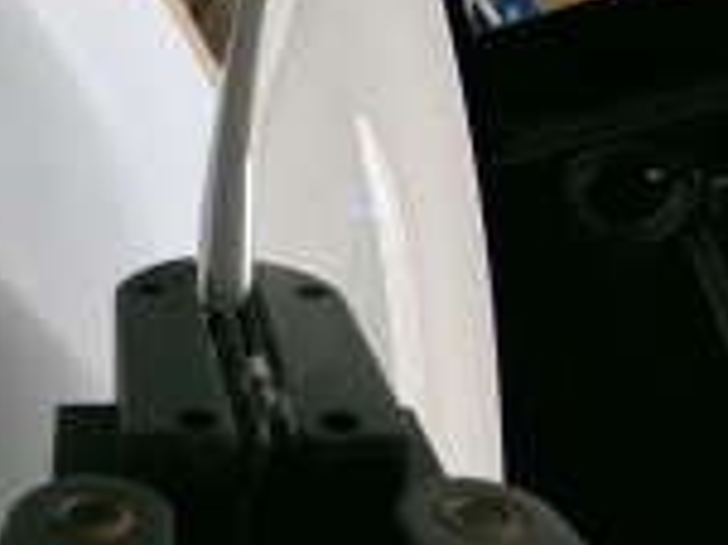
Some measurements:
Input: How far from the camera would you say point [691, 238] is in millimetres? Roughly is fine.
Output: In camera coordinates, point [691, 238] has a depth of 1121 mm.
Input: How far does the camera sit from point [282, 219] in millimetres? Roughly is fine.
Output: The estimated depth of point [282, 219] from the camera is 209 mm.
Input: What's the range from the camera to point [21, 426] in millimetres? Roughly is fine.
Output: The image puts point [21, 426] at a depth of 242 mm.
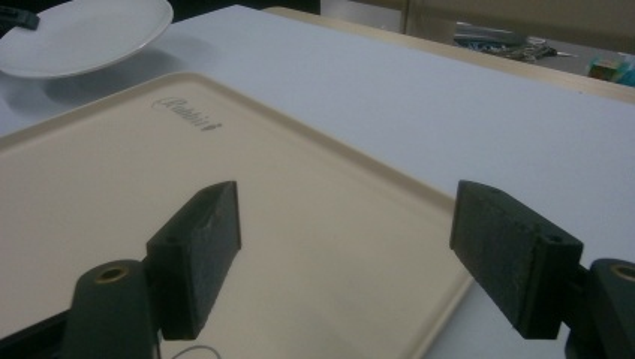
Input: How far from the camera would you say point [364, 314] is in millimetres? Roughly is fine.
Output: In camera coordinates, point [364, 314] has a depth of 177 mm.
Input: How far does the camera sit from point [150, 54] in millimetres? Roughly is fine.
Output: The estimated depth of point [150, 54] from the camera is 430 mm.
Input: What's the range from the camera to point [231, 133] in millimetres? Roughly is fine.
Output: The image puts point [231, 133] at a depth of 295 mm.
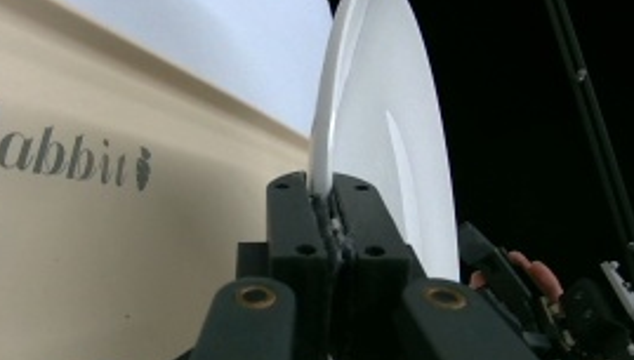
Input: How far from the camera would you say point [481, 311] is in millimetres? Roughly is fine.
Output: In camera coordinates, point [481, 311] has a depth of 70 mm.
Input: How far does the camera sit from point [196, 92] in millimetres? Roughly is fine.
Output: The estimated depth of point [196, 92] from the camera is 255 mm.
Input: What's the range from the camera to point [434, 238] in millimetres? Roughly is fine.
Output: The image puts point [434, 238] at a depth of 263 mm.
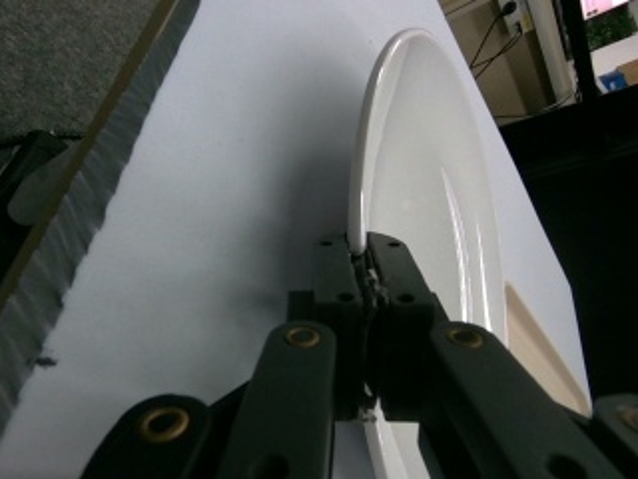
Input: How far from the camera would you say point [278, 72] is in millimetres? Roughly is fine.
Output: In camera coordinates, point [278, 72] has a depth of 147 mm.
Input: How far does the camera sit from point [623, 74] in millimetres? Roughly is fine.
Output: The estimated depth of point [623, 74] from the camera is 1283 mm.
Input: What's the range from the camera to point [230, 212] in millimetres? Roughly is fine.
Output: The image puts point [230, 212] at a depth of 115 mm.
